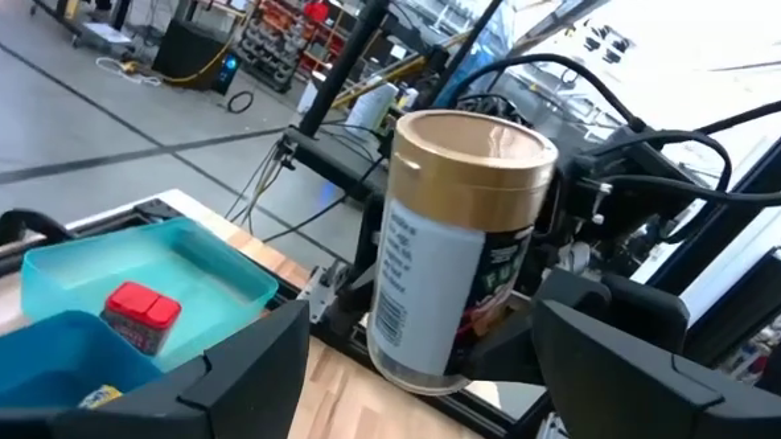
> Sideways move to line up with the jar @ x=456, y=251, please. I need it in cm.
Right: 1.4 cm
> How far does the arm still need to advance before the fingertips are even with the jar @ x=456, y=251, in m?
0.045 m
